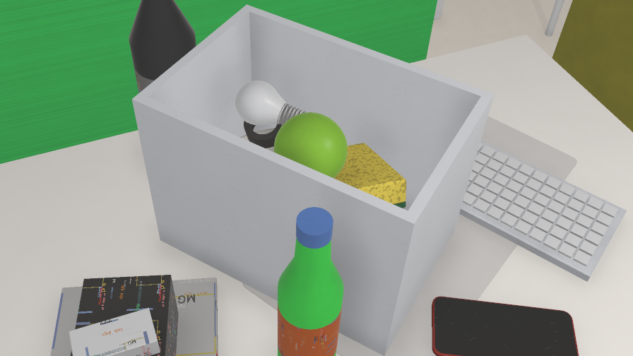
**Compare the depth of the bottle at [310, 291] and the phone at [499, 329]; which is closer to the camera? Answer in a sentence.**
Of the two, the bottle at [310, 291] and the phone at [499, 329], the one nearest the camera is the bottle.

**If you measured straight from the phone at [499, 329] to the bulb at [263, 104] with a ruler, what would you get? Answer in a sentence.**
The direct distance between the phone at [499, 329] and the bulb at [263, 104] works out to 358 mm.

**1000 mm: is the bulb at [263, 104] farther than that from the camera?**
Nope.

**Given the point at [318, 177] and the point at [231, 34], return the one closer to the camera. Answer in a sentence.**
In the depth comparison of the point at [318, 177] and the point at [231, 34], the closer one is the point at [318, 177].

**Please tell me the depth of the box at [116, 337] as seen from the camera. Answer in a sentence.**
The photo places the box at [116, 337] at a depth of 606 mm.

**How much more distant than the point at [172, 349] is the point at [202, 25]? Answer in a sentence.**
The depth of the point at [202, 25] exceeds that of the point at [172, 349] by 538 mm.

